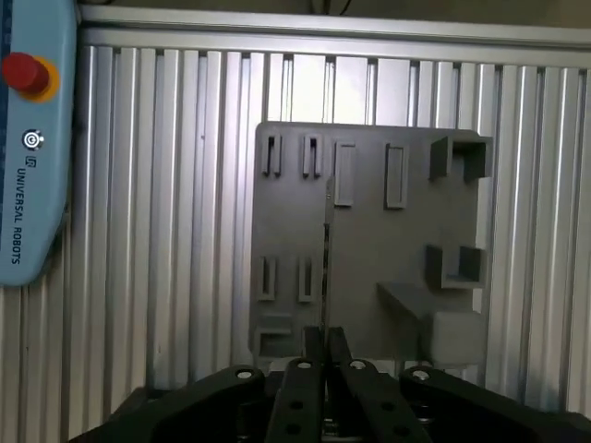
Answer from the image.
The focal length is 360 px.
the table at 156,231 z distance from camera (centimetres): 33.8
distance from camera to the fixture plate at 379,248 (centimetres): 33.4
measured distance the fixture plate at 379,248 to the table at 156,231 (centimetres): 20.7
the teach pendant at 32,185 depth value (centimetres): 29.9
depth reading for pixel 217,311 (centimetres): 34.2
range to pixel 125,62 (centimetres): 33.4
